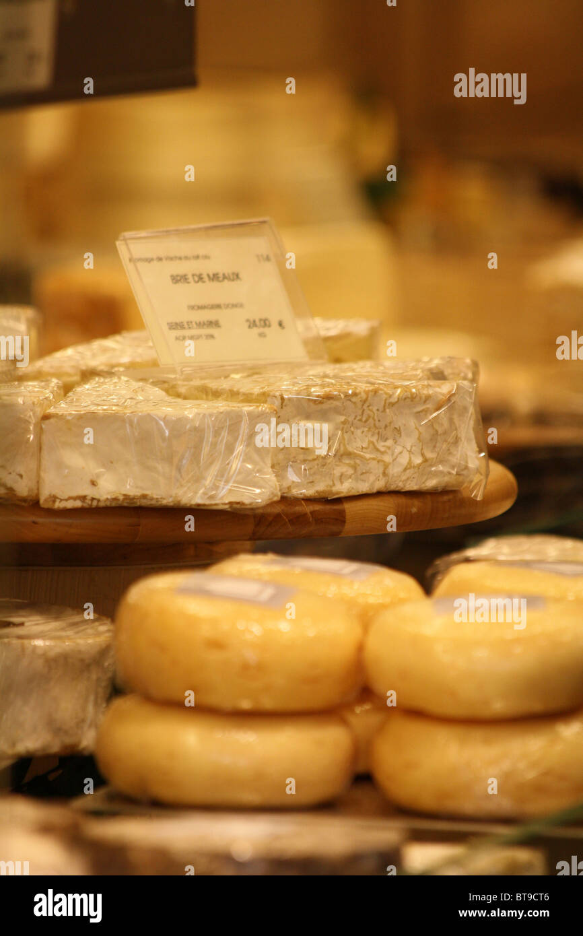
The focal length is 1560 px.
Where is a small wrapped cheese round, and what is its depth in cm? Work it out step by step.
Position in the image: (223, 755)
Endpoints: (97, 746), (352, 765)
Size in the image = sqrt((352 - 97)**2 + (765 - 746)**2) = 256 px
Physical size ~ 10.5 cm
Distance = focal length * physical size / size in the image = 1560 * 10.5 / 256 = 64.0 cm
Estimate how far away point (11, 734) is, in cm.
71.0
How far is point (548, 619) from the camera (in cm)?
65.2
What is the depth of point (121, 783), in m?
0.653
